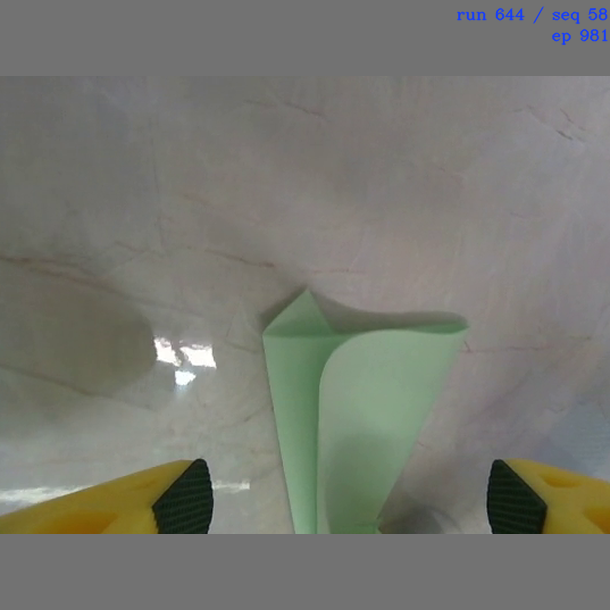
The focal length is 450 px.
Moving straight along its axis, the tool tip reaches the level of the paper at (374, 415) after 56 millimetres.
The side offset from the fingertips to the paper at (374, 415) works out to 10 millimetres right.
